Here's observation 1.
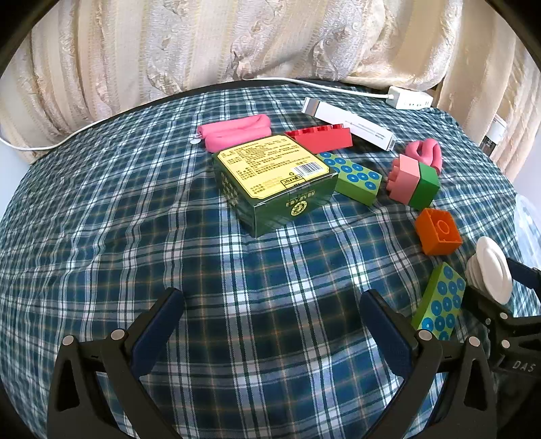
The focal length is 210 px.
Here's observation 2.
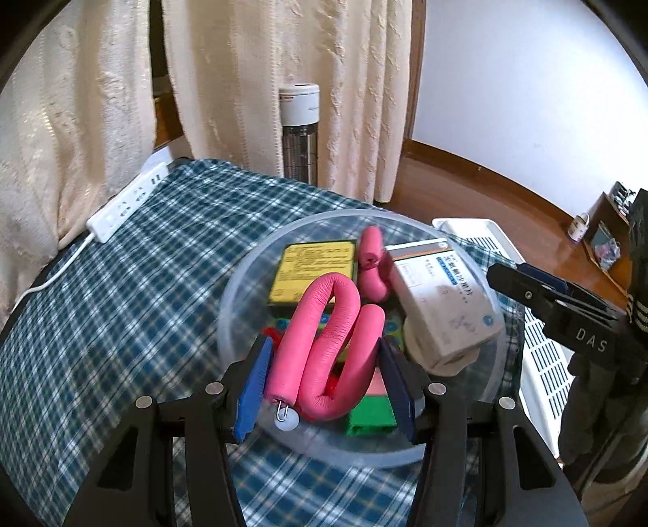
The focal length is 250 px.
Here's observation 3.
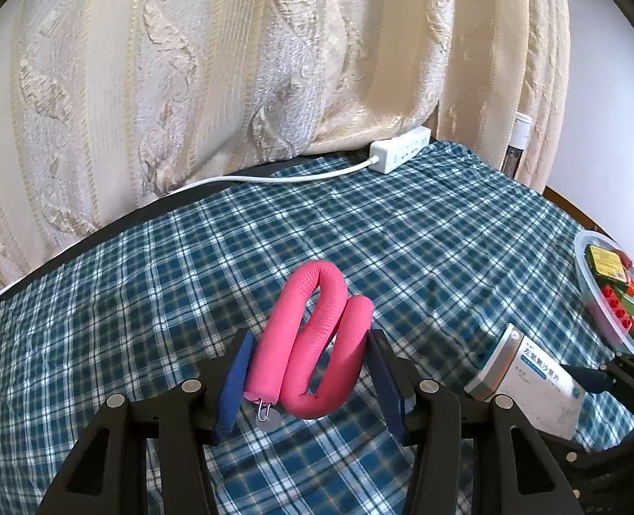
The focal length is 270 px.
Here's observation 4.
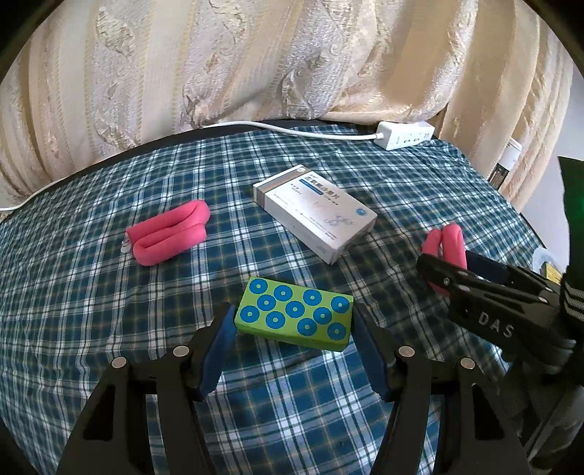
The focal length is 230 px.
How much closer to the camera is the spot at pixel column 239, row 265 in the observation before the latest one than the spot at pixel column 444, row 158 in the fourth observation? 118 mm
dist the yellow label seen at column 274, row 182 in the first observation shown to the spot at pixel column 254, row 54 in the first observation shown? roughly 352 mm
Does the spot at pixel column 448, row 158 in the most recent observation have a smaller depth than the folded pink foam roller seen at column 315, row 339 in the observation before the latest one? no
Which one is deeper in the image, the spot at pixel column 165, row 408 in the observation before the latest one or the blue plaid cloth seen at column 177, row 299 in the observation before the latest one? the blue plaid cloth seen at column 177, row 299 in the observation before the latest one
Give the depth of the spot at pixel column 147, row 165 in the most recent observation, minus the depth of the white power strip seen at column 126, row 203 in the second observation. -44 mm
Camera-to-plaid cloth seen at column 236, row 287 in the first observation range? roughly 115 mm
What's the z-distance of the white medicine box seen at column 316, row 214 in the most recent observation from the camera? roughly 185 mm
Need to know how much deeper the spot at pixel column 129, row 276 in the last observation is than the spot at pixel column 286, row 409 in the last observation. roughly 45 mm
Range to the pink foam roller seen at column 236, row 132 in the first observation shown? roughly 184 mm
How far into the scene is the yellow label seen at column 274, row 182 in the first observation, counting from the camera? roughly 120 mm
